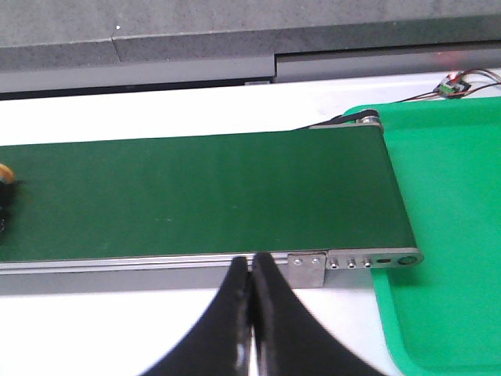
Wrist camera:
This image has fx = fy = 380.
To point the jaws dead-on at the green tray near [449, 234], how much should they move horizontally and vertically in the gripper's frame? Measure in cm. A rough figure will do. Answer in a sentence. In gripper coordinates, pointing the fingers straight at the green tray near [449, 234] calls for a shift of 20 centimetres right and 12 centimetres down.
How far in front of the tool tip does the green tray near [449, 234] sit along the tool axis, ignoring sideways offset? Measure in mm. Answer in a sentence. The along-axis distance from the fingertips to the green tray near [449, 234] works out to 261 millimetres.
